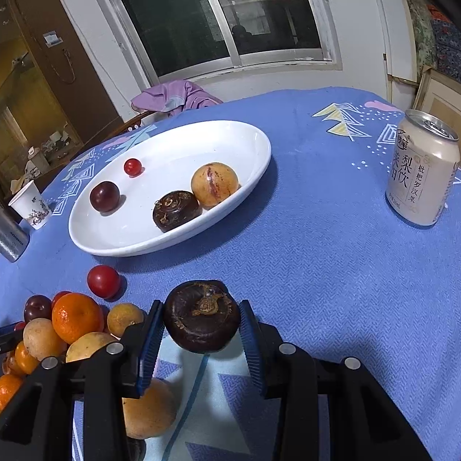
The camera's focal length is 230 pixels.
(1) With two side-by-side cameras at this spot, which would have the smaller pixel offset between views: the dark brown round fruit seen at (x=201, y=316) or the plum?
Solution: The plum.
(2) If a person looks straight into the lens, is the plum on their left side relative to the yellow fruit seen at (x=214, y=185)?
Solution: No.
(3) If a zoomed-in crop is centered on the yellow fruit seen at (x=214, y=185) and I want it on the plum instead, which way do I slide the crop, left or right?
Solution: Left.
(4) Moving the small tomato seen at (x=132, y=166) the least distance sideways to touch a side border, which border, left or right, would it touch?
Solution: Left.
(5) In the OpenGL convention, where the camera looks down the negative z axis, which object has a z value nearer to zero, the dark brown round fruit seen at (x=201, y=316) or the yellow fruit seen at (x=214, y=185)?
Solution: The dark brown round fruit.
